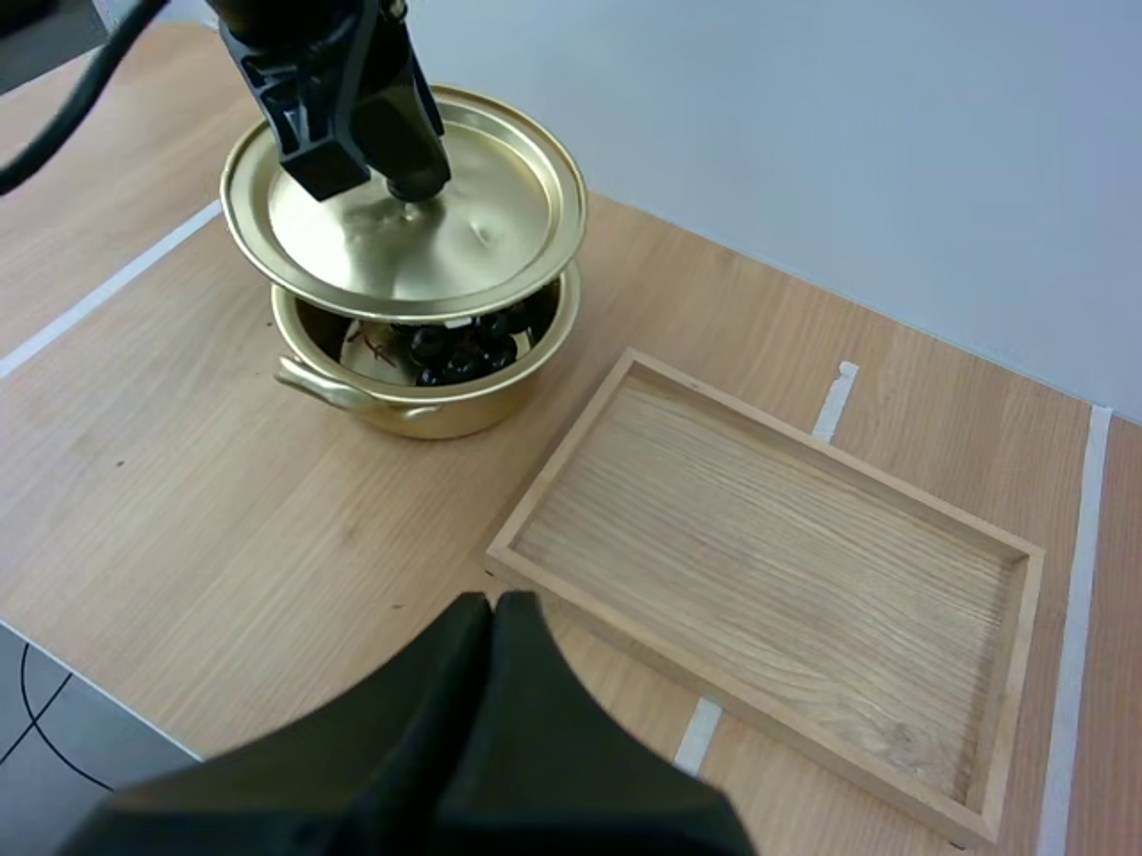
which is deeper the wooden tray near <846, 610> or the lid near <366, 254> wooden tray
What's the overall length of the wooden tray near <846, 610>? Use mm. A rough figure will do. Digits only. 261
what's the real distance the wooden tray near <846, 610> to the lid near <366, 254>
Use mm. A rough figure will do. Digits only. 300
